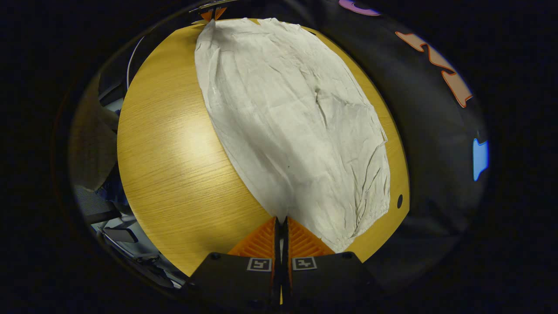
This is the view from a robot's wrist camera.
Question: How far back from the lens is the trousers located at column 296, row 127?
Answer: ~21.2 cm

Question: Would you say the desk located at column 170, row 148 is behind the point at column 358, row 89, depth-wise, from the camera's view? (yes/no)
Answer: no

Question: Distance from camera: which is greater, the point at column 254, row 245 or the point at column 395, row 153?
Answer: the point at column 395, row 153

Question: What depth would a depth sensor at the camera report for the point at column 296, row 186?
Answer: ~19.4 cm

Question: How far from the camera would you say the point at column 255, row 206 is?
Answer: ~17.2 cm

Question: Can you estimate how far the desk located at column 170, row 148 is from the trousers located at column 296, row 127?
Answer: ~19.0 cm

